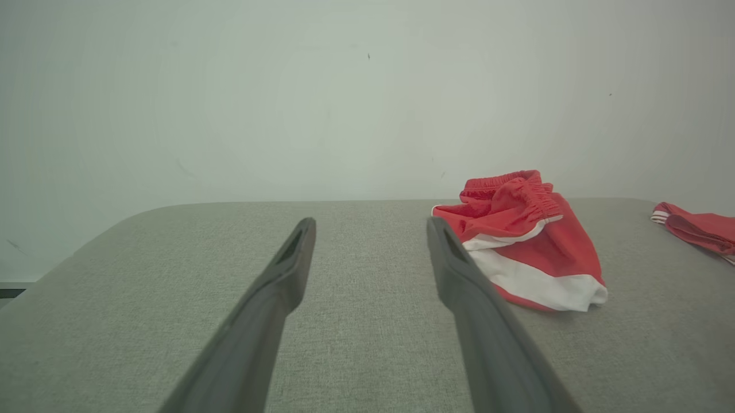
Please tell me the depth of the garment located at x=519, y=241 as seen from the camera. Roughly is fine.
Its depth is about 11 in.
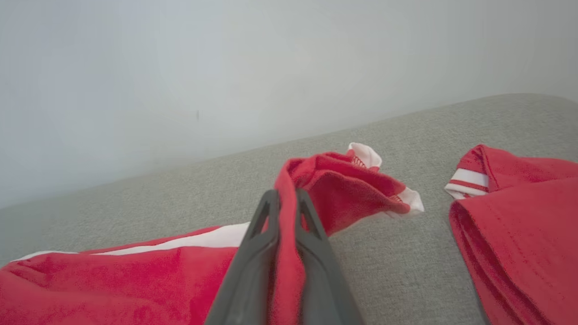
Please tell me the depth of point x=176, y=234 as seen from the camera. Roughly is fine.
Its depth is about 10 in.
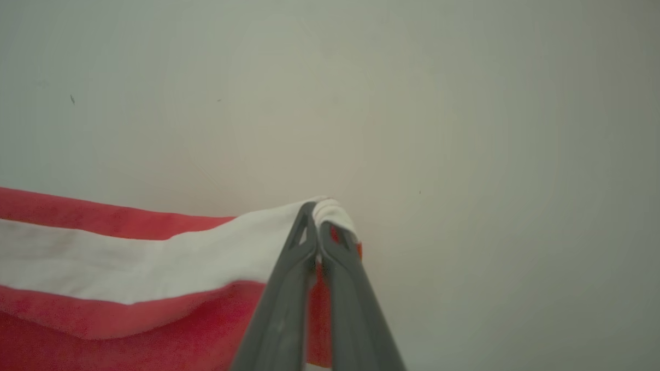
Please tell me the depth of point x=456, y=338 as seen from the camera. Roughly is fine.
Its depth is about 11 in.
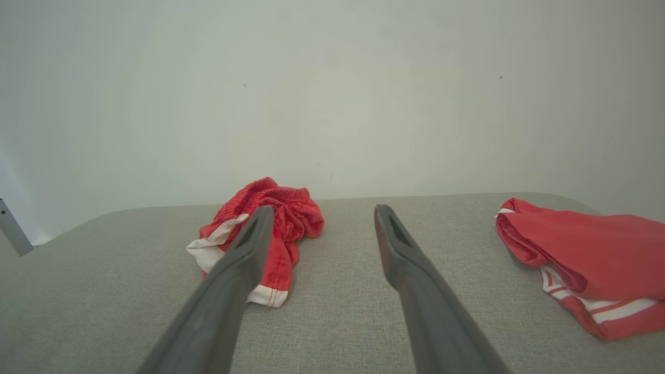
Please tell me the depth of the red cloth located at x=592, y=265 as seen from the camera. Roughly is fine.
Its depth is about 9 in.
